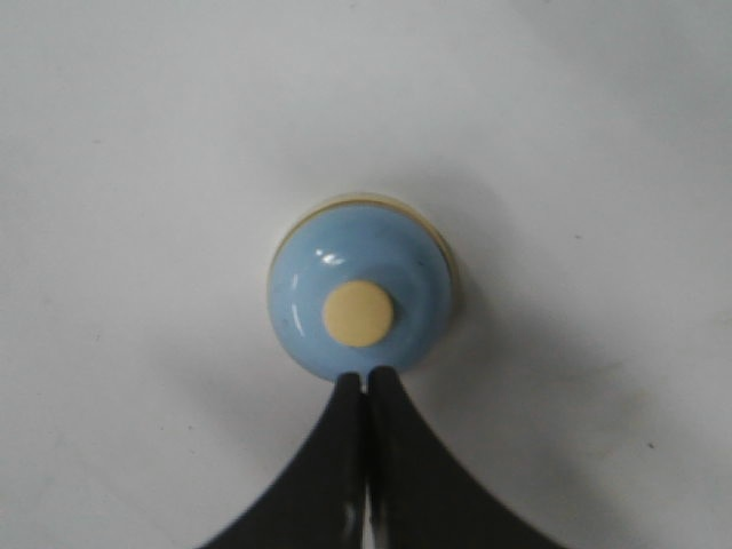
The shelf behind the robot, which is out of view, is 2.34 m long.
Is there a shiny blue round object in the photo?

Yes, there is a shiny blue round object in the photo.

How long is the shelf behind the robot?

The shelf behind the robot is 2.34 m long.

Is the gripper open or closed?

It is closed.

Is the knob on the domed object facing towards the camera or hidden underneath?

The knob is facing towards the camera.

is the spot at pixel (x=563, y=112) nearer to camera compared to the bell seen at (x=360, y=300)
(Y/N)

N

